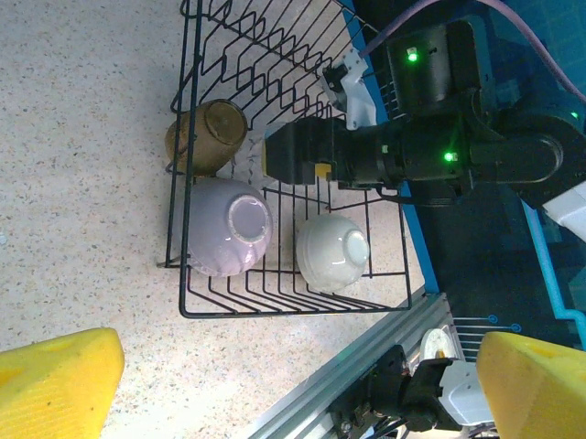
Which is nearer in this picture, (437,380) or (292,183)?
(292,183)

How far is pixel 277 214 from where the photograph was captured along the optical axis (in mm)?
510

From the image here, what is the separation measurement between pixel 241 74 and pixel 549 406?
0.526m

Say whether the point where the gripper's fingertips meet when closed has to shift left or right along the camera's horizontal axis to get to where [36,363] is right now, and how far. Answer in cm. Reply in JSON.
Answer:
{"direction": "left", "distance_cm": 5.3}

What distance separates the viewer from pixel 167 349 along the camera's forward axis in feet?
1.246

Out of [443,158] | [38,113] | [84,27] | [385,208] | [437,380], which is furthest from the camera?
[385,208]

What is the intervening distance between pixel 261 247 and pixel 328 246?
11.5cm

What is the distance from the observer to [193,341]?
40.0 centimetres

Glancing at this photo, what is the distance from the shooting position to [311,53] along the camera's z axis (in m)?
0.638

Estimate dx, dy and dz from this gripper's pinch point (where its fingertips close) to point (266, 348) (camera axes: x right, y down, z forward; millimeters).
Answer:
(-35, 135, 370)

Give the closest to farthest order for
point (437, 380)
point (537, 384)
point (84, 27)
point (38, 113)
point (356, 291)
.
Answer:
point (537, 384) → point (38, 113) → point (84, 27) → point (437, 380) → point (356, 291)

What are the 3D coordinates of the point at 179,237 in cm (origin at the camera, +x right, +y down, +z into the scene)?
(-12.2, 2.0, 38.5)

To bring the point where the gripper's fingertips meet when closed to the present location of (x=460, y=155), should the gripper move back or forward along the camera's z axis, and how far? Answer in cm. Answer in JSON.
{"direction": "forward", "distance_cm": 17.4}

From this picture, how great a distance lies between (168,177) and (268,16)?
347mm

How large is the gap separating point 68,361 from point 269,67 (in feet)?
1.817

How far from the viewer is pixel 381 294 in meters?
0.644

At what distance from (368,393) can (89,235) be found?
451mm

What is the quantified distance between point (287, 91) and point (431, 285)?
53.0 centimetres

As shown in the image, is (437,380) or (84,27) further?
(437,380)

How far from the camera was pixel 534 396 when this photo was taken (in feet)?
0.237

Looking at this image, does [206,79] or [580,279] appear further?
[580,279]

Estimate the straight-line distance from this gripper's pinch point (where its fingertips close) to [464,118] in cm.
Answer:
24.1

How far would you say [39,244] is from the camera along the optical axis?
0.322 m

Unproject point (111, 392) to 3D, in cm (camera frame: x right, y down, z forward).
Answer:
(-4.7, 4.5, 9.1)

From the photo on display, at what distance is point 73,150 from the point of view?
35.6cm

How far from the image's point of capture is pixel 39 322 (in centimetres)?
31.2

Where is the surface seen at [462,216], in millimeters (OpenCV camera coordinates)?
(349, -6, 729)
